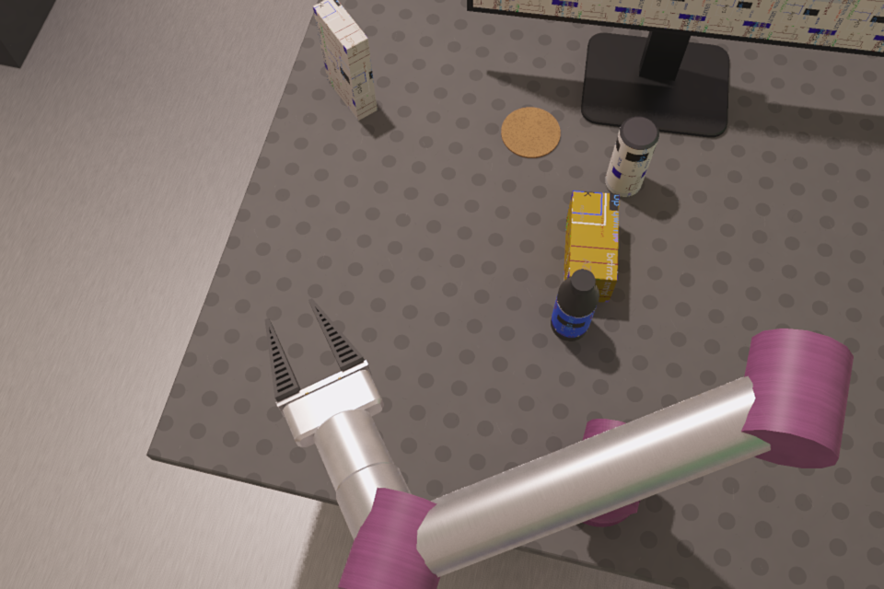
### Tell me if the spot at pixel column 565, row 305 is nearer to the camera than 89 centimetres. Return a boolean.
false

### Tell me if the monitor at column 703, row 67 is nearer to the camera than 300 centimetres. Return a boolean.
true

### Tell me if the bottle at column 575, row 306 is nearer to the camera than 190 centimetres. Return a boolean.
true

